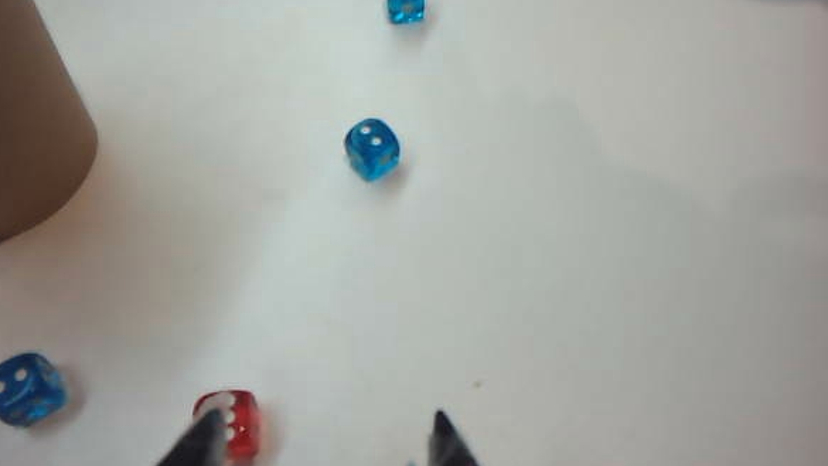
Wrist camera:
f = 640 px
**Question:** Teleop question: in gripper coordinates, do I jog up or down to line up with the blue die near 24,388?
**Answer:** Down.

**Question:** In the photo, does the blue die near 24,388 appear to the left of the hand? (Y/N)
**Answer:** Y.

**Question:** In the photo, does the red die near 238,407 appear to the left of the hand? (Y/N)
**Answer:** Y.

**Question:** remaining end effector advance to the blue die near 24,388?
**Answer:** Roughly 34mm.

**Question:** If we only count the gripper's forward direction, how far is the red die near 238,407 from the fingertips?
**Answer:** Roughly 30mm.

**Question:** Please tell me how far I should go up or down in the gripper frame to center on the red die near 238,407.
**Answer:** Down 28mm.

